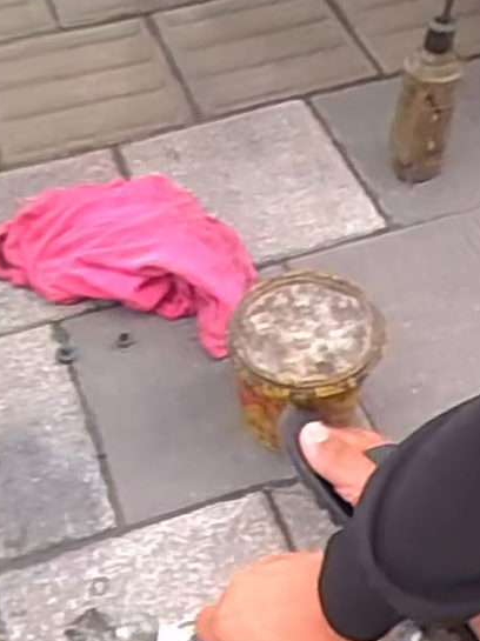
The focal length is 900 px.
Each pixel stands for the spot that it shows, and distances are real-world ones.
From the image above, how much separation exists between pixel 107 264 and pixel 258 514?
0.941 feet

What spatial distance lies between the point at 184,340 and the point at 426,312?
249 millimetres

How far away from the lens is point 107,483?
79.8cm

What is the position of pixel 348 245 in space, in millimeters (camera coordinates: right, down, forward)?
(117, -80, 984)

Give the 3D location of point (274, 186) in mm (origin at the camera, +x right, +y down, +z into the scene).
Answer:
(39, -151, 1035)

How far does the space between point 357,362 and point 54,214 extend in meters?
0.388

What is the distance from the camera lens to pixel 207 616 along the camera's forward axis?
2.041 feet

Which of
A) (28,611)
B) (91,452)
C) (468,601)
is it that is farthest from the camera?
(91,452)

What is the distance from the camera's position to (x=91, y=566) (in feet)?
2.451

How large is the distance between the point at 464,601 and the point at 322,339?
317mm

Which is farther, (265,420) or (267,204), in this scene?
(267,204)

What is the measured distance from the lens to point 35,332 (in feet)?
2.934

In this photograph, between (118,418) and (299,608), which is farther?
(118,418)

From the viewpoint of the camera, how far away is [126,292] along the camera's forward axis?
2.934ft

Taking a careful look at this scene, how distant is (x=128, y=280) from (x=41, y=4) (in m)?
0.522

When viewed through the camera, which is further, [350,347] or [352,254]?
[352,254]

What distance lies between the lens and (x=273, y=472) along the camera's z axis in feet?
2.638

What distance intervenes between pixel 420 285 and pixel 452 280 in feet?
0.114

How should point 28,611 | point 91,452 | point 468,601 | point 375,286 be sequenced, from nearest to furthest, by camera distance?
point 468,601, point 28,611, point 91,452, point 375,286

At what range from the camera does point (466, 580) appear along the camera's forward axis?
0.464m

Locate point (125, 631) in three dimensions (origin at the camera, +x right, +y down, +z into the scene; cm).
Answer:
(-9.2, 25.0, 71.4)

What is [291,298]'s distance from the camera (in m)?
0.788

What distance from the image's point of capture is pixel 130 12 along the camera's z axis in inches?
47.88
